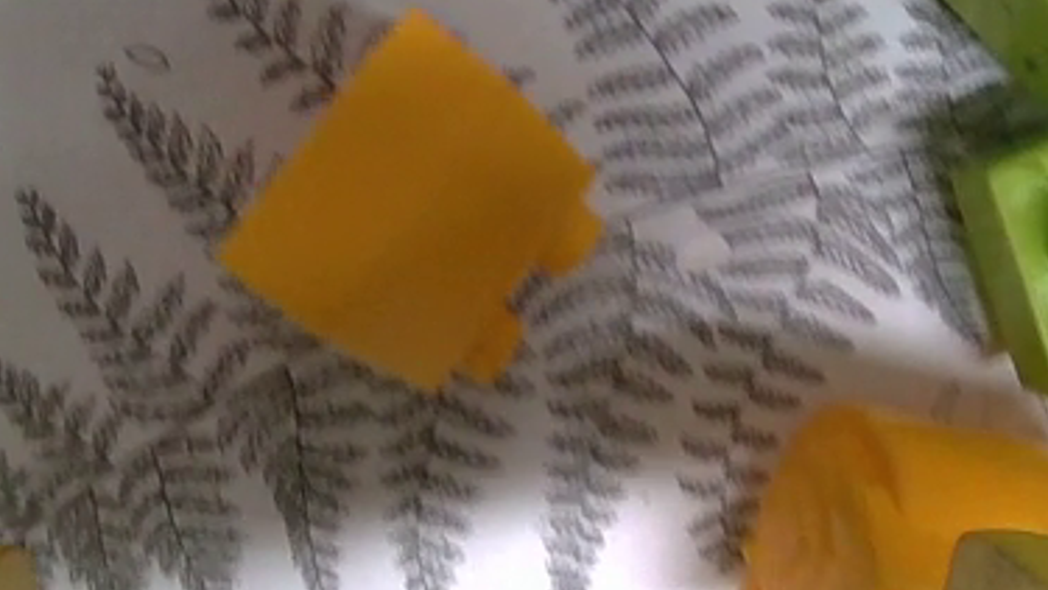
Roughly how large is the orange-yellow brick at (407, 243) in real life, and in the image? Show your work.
True span ~ 3.2 cm
Edges: (332, 345), (522, 92)
Span in the image = sqrt((522 - 332)**2 + (345 - 92)**2) = 316 px
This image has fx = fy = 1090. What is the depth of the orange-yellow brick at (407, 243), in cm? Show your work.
Depth = focal length * true span / span in the image = 1090 * 3.2 / 316 = 11.0 cm
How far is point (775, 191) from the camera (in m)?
0.143
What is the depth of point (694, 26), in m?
0.141
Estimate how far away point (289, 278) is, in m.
0.107
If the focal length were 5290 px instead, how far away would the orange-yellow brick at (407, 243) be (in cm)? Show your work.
Depth = focal length * true span / span in the image = 5290 * 3.2 / 316 = 53.6 cm
